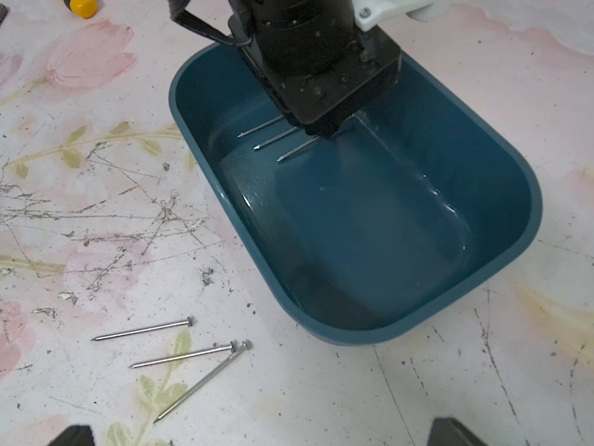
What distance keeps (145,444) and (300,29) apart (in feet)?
0.821

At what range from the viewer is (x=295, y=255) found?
280 mm

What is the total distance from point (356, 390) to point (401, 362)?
0.034 m

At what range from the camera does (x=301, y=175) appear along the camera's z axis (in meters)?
0.313

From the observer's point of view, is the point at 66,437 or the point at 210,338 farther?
the point at 210,338

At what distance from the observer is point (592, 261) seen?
0.273 m

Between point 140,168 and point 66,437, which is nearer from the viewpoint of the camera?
point 66,437

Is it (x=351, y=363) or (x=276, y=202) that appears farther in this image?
(x=276, y=202)

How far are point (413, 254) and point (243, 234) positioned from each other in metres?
0.134

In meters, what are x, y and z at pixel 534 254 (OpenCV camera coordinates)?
(0.164, 0.021, 0.276)

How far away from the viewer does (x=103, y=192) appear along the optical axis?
0.312 meters

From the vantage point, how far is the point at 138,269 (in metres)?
0.277

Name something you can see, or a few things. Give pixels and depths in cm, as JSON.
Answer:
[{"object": "box", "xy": [527, 230], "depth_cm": 21.1}]

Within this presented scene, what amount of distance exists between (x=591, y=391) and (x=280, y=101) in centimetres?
24.6

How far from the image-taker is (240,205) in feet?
0.990

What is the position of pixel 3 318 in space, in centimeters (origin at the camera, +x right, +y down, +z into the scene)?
(-22.9, 6.9, 25.8)

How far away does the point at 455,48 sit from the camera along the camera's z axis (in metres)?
0.380

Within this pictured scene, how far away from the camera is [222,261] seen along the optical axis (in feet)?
0.915
